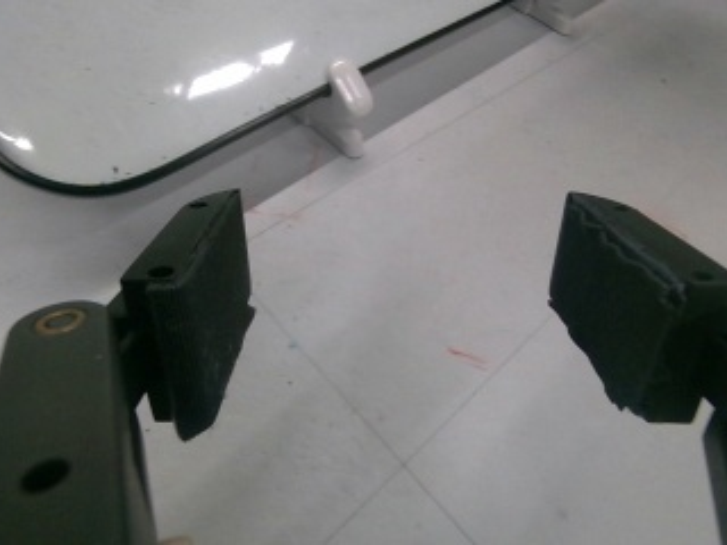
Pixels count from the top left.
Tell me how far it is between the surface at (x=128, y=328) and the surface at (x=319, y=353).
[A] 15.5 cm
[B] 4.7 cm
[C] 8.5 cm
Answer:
C
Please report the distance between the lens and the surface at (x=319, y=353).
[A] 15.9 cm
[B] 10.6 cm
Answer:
A
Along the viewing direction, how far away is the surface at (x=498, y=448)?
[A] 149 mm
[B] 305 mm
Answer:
A
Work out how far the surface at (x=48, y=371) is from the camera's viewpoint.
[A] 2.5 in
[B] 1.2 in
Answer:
A
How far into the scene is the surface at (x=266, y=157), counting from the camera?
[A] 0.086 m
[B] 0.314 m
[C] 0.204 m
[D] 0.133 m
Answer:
C
